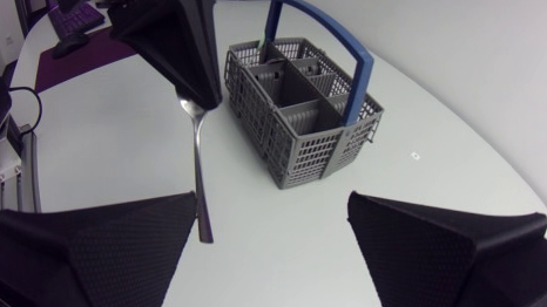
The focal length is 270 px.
Query: Need to know the nearer one: the basket at pixel (304, 109) or the spot at (418, 27).
Result: the basket at pixel (304, 109)
Query: How much greater is the camera distance to the spot at (407, 8) than to the spot at (62, 68)? A rough figure will do. Write numbers in words.
Result: eight centimetres
Query: Estimate depth: the spot at (321, 163). A rough figure will do. Write numbers in words.
Result: thirty-six centimetres
Query: How far away from the viewer does the spot at (468, 191) sit? A rough figure will do. Write numbers in words.
Result: forty-two centimetres
Query: For this image, determine the depth of the spot at (335, 166). A rough figure will do. Write numbers in words.
Result: thirty-nine centimetres
Query: depth from camera for the spot at (105, 47)
A rough figure will do. Write numbers in words.
Result: fifty-seven centimetres
